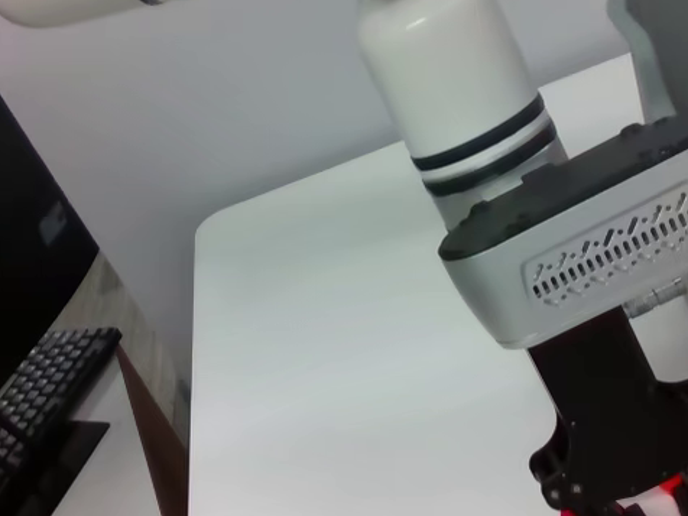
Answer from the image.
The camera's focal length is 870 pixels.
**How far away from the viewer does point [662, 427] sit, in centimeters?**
36.7 cm.

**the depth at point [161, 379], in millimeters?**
1827 mm.

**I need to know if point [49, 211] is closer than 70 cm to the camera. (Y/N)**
N.

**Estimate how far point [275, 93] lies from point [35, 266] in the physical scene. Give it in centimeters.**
36.2 cm.

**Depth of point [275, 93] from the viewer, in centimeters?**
79.9 cm.

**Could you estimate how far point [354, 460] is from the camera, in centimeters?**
53.6 cm.

